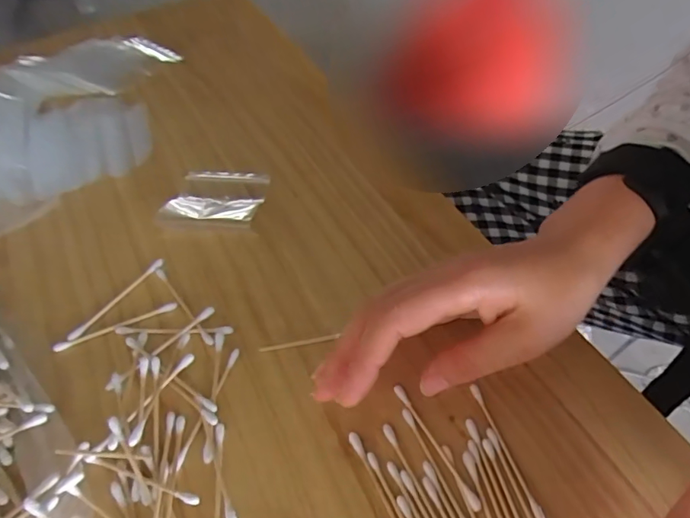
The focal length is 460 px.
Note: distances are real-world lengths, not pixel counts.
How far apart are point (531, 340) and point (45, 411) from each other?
25.0 cm

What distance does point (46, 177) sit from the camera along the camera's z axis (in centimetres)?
36.1

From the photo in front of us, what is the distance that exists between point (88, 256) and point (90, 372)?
0.295ft

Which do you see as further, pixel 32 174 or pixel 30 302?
pixel 32 174

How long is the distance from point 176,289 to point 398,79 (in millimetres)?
1096

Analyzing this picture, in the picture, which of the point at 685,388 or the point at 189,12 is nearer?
the point at 685,388

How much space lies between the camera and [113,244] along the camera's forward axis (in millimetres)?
326

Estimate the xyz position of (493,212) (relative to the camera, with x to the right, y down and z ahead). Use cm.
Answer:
(12.0, -3.8, 37.8)

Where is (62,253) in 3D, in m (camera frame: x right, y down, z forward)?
(-0.198, -0.004, 0.325)

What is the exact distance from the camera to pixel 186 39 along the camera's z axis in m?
0.482

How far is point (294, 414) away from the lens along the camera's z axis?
0.831ft

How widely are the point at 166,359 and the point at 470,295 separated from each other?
177mm

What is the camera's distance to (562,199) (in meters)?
0.367

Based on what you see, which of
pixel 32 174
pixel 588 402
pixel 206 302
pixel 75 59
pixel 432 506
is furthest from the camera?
pixel 75 59

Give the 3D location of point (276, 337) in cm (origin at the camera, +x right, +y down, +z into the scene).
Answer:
(-4.1, 4.8, 28.0)

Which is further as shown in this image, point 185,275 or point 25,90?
point 25,90

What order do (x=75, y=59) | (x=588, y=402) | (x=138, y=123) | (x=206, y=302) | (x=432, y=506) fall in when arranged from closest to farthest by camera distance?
(x=432, y=506) → (x=588, y=402) → (x=206, y=302) → (x=138, y=123) → (x=75, y=59)

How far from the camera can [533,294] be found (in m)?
0.219

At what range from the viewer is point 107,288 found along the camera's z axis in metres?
0.305

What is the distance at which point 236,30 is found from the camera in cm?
48.7

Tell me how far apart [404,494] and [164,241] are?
0.732ft

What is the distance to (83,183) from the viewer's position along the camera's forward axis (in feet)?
1.197

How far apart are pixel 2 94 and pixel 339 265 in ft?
1.162
